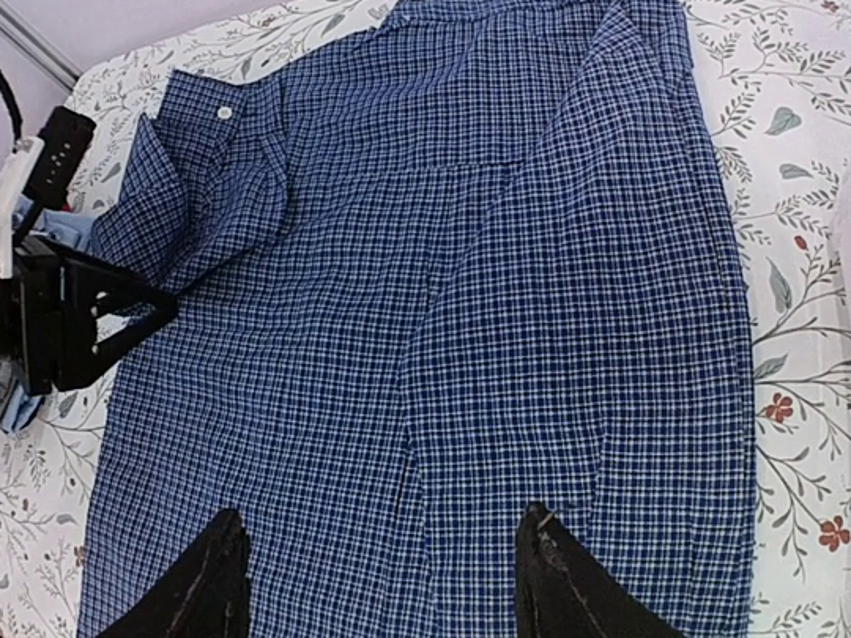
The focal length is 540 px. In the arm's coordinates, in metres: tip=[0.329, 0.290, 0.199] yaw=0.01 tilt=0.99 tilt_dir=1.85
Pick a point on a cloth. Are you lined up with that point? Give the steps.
Cloth: pixel (442, 243)
Where the gripper would land if it went straight down: (523, 517)
Offset right in the image ≈ -0.031 m
Offset up in the image ≈ 0.165 m
Image right, in the arm's axes = (cos(yaw), sin(yaw)) = (cos(0.01), sin(0.01)) = (1.000, 0.010)
Image up, in the arm's axes = (-sin(yaw), cos(yaw)) = (-0.010, 1.000)
Move = offset right · image right + offset up · image up = -0.031 · (1.000, 0.010) + 0.165 · (-0.010, 1.000) = (-0.033, 0.165) m
Goal = tip + move = (0.329, 0.290) + (-0.033, 0.165) = (0.296, 0.455) m
Distance to move = √((-0.033)² + 0.165²) = 0.168 m
Lined up (within 0.02 m)? 0.168 ≥ 0.02, so no
